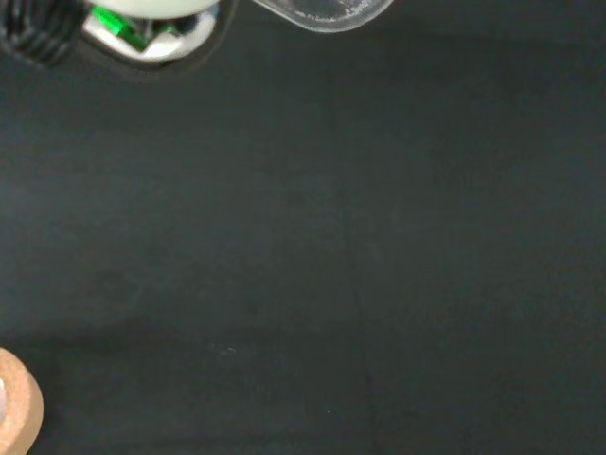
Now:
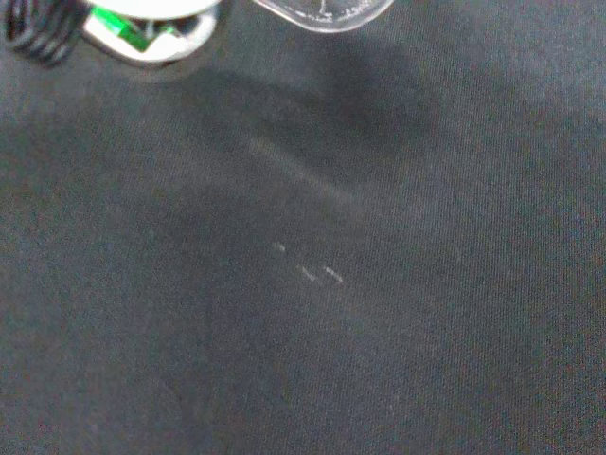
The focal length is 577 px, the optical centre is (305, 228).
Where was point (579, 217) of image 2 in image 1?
[322, 307]
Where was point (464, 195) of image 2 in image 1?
[280, 309]
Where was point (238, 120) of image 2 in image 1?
[191, 302]
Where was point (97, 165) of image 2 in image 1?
[145, 332]
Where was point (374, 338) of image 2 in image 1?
[255, 368]
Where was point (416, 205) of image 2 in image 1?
[263, 317]
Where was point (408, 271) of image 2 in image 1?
[263, 342]
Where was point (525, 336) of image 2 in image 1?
[307, 355]
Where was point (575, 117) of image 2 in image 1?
[318, 268]
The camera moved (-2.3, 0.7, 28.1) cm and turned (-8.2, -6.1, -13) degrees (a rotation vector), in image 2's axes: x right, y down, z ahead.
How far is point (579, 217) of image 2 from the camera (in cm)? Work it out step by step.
Same point in image 1: (322, 307)
Lens distortion: small
Corrected for the turn = (322, 307) rotated by (8.2, 6.1, 13) degrees = (374, 234)
Parallax in x = 374 − 579 = -205 px
Pixels from centre = 374 − 305 = 69 px
Depth = (focal length × move right − pixels from centre × move ahead) ÷ parallax = (577 × (-2.3) − 69 × 28.1) ÷ (-205) = (-1327.1 − 1938.9) ÷ (-205) = -3266 ÷ (-205) = 15.9 cm
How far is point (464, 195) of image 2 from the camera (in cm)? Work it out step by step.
Same point in image 1: (280, 309)
Lens distortion: small
Corrected for the turn = (280, 309) rotated by (8.2, 6.1, 13) degrees = (333, 226)
Parallax in x = 333 − 464 = -131 px
Pixels from centre = 333 − 305 = 28 px
Depth = (focal length × move right − pixels from centre × move ahead) ÷ parallax = (577 × (-2.3) − 28 × 28.1) ÷ (-131) = (-1327.1 − 786.8) ÷ (-131) = -2113.9 ÷ (-131) = 16.1 cm
